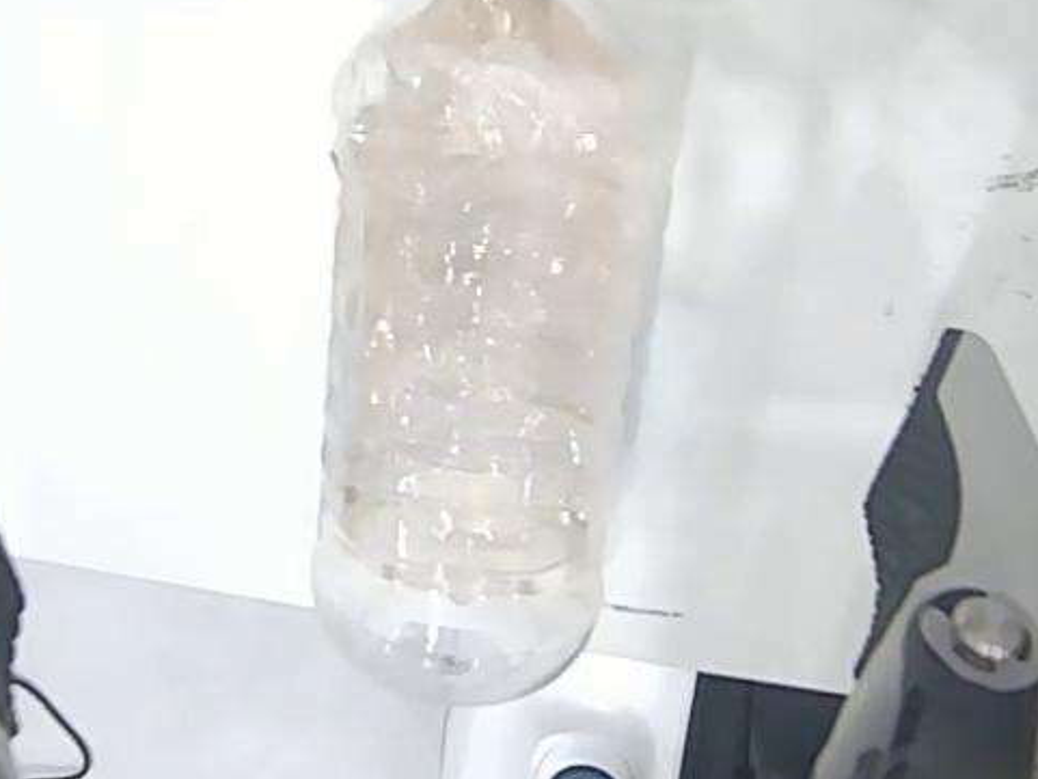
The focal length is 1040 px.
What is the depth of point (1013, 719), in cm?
7.7
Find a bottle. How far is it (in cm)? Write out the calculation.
Location: (499, 203)
Opposite edges: (335, 281), (643, 295)
Size in the image = √((643 - 335)² + (295 - 281)²) = 308 px
Real size ≈ 6.0 cm
Depth = focal length × real size / size in the image = 1040 × 6.0 / 308 = 20.3 cm
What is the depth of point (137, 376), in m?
0.28
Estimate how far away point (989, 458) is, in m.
0.10
